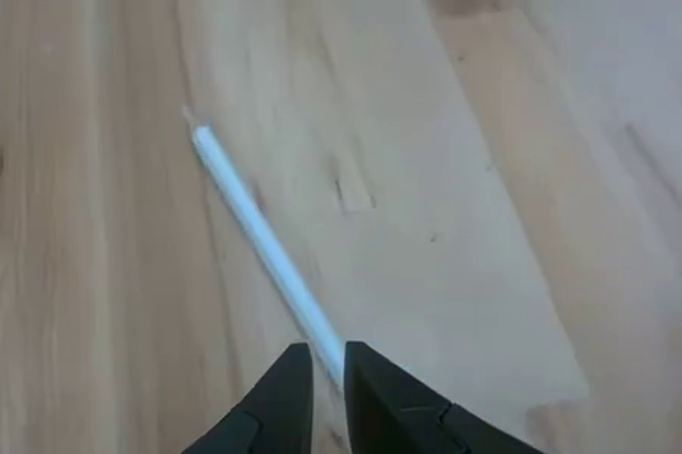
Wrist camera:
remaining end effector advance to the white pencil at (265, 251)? Approximately 4.7 cm
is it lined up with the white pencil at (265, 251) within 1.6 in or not Yes
